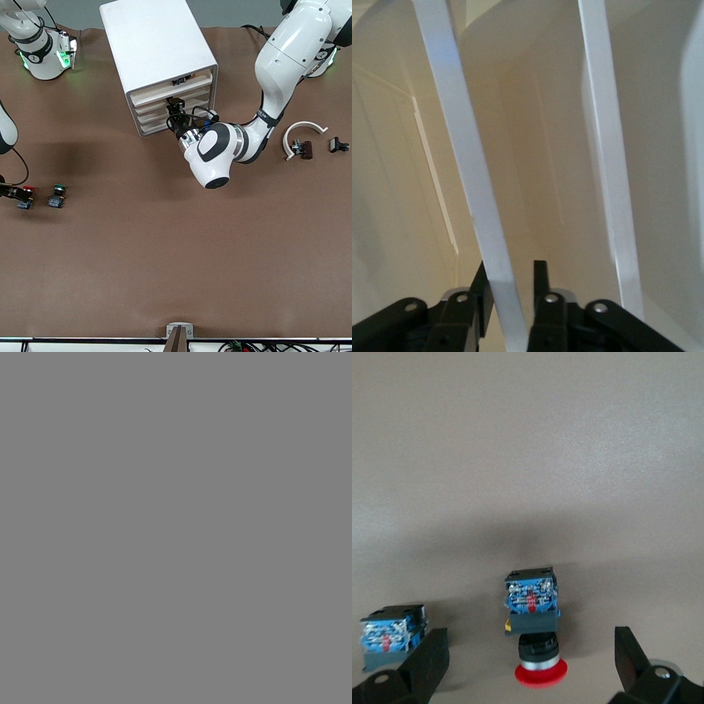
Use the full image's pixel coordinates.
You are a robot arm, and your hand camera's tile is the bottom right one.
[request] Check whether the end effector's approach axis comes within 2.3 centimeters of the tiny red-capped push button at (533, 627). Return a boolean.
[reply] true
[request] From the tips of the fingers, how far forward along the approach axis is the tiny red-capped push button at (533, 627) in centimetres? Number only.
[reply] 3.2
